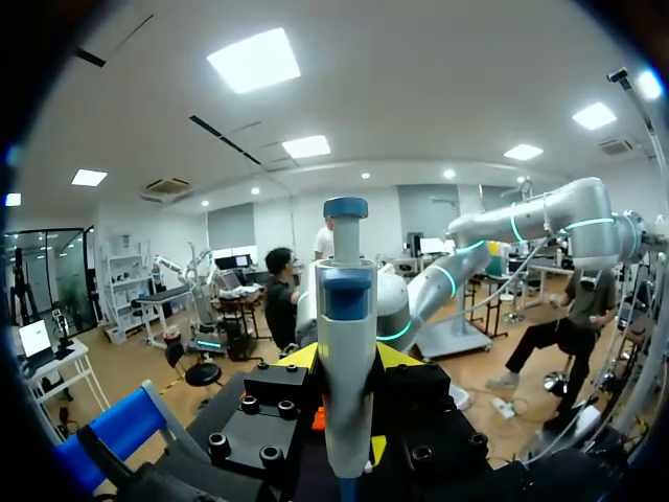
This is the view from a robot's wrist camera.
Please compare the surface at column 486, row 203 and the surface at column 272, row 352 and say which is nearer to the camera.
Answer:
The surface at column 272, row 352, I think.
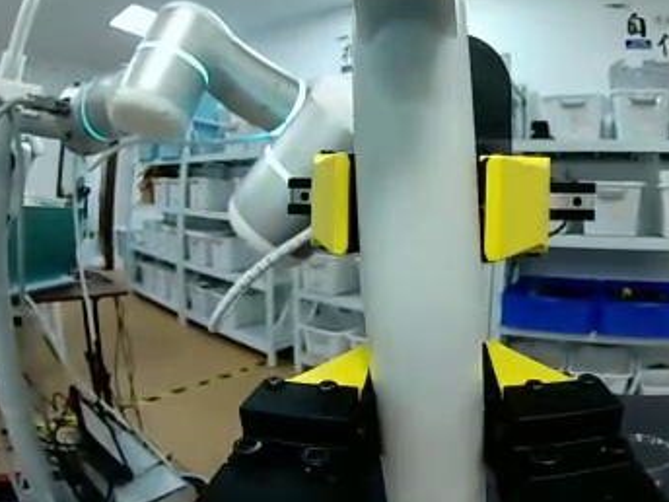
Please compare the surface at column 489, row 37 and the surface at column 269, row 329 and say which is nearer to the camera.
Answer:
The surface at column 489, row 37, I think.
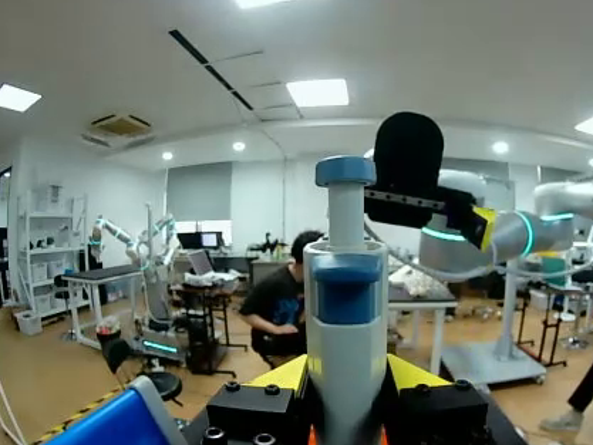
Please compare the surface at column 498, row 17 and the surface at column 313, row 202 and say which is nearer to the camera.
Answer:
The surface at column 498, row 17, I think.
